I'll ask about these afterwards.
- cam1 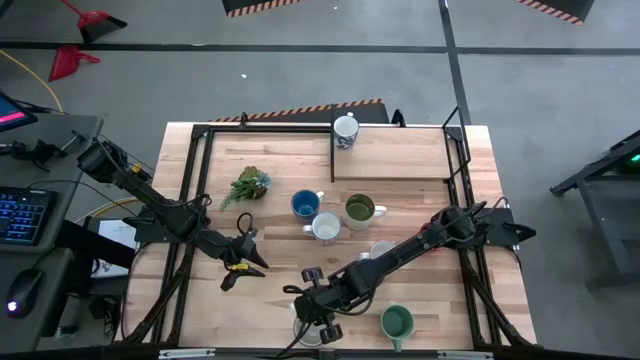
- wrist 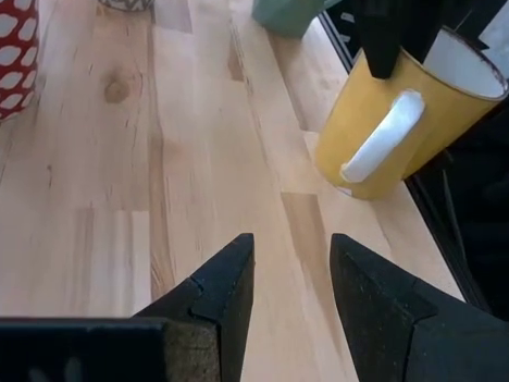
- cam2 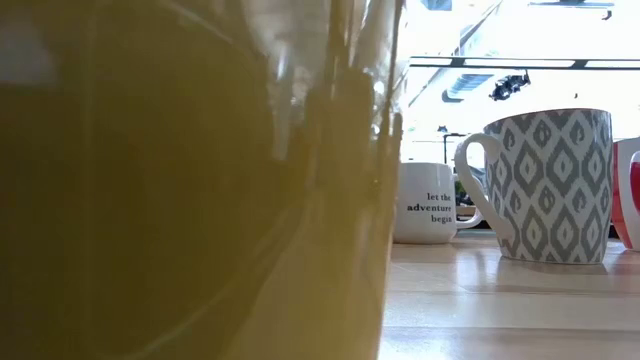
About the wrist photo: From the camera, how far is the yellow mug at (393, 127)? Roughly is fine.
about 21 cm
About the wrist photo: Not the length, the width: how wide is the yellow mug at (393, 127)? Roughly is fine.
about 8 cm
